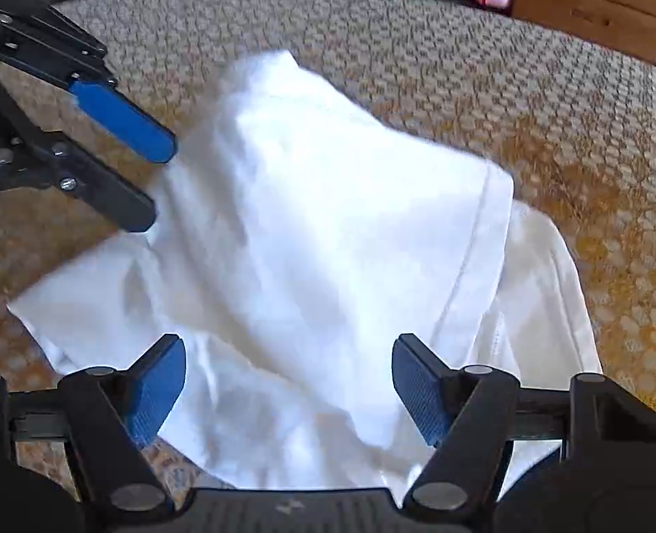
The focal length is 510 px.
In the real scene, pixel (211, 134) and pixel (259, 205) are separated by forty millimetres, point to point.
Seen from the camera, pixel (134, 261) lies at a depth of two hundred thirty-three millimetres.
Of pixel (359, 49) and pixel (259, 205), the one in front from the camera's view is pixel (259, 205).
The camera depth at pixel (549, 34) is five hundred eleven millimetres.
Given pixel (211, 134) and pixel (577, 243), the farther one from the lens is pixel (577, 243).
The straight-line distance between pixel (134, 261) and pixel (359, 49) is three hundred twenty-four millimetres.
